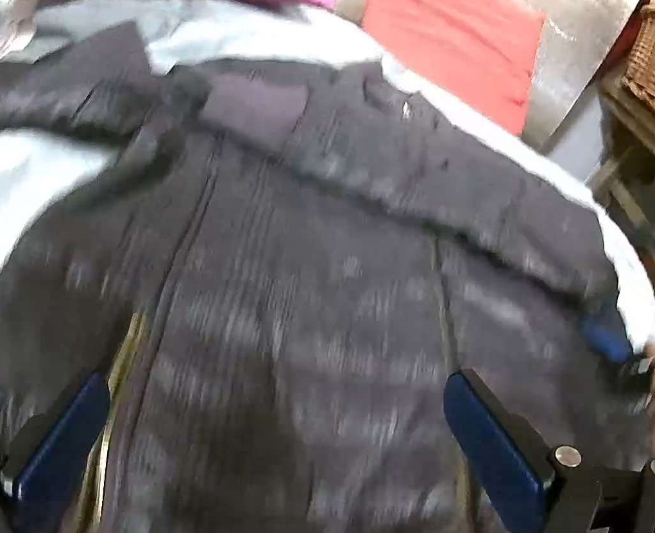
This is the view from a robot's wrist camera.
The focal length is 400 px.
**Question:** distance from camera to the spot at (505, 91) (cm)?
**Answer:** About 65.6 centimeters from the camera.

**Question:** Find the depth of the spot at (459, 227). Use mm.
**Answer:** It's about 302 millimeters away.

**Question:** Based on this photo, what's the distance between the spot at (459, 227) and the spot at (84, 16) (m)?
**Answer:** I get 0.459 meters.

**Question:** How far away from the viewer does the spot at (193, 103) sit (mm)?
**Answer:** I'd estimate 268 millimeters.

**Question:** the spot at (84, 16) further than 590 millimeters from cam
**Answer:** No.

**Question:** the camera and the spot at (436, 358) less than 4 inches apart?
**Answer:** No.

